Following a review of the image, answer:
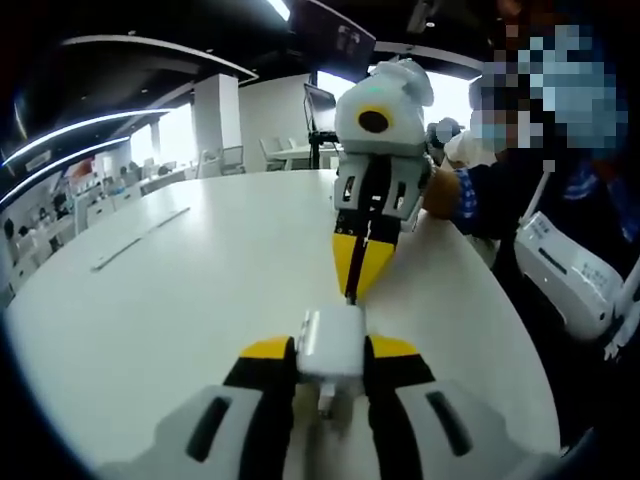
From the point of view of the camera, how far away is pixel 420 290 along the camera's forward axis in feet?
0.572

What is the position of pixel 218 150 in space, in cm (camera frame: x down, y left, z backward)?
(-182.1, 218.1, -365.5)

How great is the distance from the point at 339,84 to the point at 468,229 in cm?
111.3

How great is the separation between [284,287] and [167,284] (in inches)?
5.64

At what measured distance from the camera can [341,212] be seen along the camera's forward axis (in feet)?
0.593

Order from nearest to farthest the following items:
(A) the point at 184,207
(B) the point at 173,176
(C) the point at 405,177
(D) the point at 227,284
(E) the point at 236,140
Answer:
(C) the point at 405,177
(D) the point at 227,284
(A) the point at 184,207
(B) the point at 173,176
(E) the point at 236,140

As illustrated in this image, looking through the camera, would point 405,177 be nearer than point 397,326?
No

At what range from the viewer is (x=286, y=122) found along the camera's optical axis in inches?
173.94

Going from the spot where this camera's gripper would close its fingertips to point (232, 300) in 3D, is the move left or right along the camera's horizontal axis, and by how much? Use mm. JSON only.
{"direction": "left", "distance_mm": 82}

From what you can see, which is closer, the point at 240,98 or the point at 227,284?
the point at 227,284

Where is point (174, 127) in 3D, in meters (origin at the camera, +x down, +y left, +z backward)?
(-3.111, 4.183, -4.129)

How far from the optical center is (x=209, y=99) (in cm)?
327.2

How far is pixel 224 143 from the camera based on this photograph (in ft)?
12.262

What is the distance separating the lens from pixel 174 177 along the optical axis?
7.812ft

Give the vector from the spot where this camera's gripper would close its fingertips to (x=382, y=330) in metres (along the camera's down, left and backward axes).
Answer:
(0.016, -0.044, -0.016)

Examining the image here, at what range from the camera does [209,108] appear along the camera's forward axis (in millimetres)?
3364

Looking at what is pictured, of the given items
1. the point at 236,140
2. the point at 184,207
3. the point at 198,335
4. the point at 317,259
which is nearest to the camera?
the point at 198,335

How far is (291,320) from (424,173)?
0.165 meters

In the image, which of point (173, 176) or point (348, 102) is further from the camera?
point (173, 176)

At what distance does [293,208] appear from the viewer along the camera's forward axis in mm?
388

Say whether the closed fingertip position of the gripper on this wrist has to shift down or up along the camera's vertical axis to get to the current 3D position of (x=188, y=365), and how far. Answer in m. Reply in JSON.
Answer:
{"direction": "down", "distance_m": 0.040}

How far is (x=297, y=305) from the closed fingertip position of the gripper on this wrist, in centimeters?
4.9

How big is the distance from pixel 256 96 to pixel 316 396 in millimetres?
5852

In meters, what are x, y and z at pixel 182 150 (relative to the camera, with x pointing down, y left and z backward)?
(-2.358, 3.777, -4.294)

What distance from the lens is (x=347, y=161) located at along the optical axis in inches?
7.52

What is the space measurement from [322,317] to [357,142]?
13.8 cm

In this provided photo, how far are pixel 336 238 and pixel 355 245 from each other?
17 millimetres
